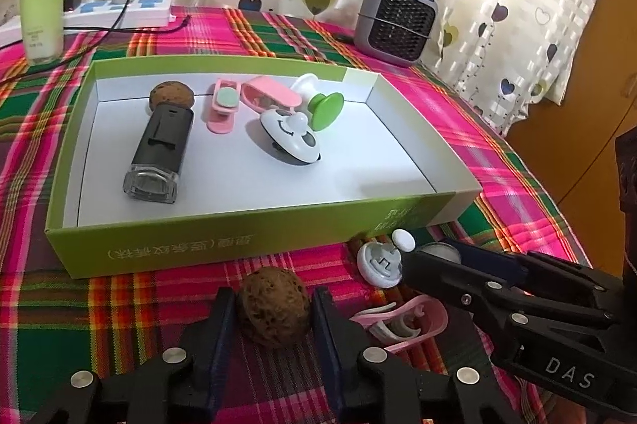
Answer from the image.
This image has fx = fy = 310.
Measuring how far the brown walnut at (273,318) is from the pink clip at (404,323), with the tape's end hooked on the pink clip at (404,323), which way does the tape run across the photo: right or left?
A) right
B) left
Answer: B)
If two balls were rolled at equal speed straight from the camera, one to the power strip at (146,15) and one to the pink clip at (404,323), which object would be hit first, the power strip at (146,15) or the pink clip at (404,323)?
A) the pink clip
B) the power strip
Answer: A)
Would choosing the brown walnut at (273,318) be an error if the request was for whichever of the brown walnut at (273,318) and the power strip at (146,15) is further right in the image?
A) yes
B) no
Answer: B)
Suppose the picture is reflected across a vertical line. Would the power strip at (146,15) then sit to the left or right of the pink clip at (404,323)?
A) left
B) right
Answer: B)
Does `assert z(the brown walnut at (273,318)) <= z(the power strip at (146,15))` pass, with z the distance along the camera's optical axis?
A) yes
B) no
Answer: A)
